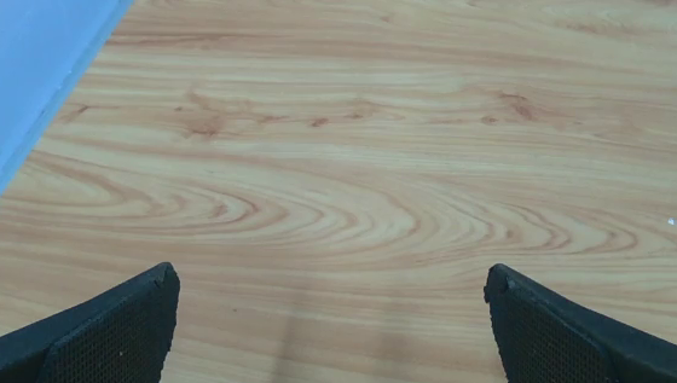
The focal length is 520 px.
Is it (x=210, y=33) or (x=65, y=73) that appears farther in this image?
(x=65, y=73)

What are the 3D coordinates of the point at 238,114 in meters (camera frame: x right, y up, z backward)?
(-0.061, 0.047, -0.319)

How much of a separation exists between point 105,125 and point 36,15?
13.4 cm

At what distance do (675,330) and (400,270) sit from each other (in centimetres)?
11.7

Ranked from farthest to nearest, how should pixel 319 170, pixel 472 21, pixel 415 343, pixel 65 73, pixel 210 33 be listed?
pixel 65 73
pixel 210 33
pixel 472 21
pixel 319 170
pixel 415 343

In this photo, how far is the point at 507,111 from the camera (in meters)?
0.295

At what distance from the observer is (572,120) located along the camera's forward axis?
0.937 ft

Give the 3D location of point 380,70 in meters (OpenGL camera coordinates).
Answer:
(0.026, 0.075, -0.327)

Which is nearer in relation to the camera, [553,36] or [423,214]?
[423,214]

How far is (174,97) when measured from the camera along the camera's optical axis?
0.336m

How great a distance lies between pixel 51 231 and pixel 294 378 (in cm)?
16.4

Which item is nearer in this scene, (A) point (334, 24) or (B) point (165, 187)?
(B) point (165, 187)

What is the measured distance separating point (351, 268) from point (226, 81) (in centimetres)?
16.1

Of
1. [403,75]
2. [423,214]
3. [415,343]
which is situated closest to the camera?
[415,343]

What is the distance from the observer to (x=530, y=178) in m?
0.267

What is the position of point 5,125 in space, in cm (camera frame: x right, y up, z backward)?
(-23.8, 4.8, -36.9)

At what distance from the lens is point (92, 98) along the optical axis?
1.132 ft

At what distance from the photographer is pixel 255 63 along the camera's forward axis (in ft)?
1.131

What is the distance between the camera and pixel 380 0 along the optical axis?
368 millimetres

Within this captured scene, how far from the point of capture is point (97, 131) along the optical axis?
326 mm

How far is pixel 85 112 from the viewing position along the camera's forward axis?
0.337 m

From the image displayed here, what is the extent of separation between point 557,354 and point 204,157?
0.238 m

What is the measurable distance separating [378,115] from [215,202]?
0.105m
